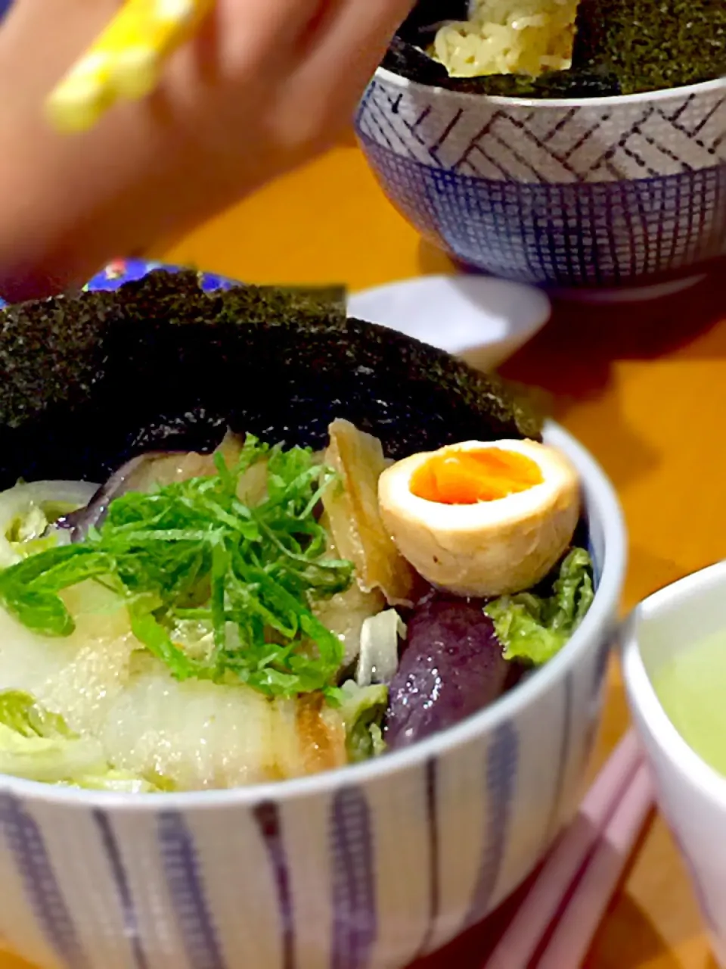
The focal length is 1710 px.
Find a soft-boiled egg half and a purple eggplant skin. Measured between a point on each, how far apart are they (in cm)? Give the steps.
Soft-boiled egg half: pixel (481, 515), depth ≈ 37.1 cm
Purple eggplant skin: pixel (445, 670), depth ≈ 37.0 cm
Offset in the image plane ≈ 3.4 cm
Depth offset = 37.1 - 37.0 = 0.1 cm
Total distance = √(offset in the image plane² + depth offset²) = √(3.4² + 0.1²) = 3.4 cm
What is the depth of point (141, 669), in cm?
38.6
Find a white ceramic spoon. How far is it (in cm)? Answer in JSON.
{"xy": [458, 314], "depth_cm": 59.9}
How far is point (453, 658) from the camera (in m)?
0.372
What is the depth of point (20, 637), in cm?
39.1
